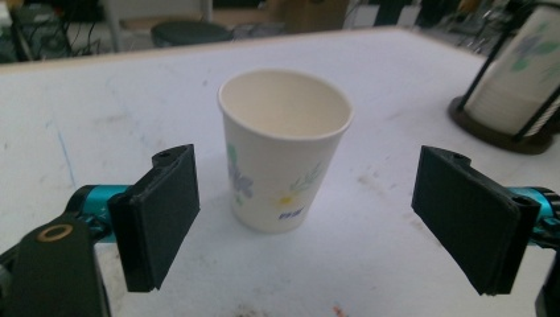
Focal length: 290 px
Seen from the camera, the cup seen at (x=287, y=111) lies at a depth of 177 mm.
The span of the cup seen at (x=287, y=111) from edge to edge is 57 mm.
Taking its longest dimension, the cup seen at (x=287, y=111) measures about 95 mm.
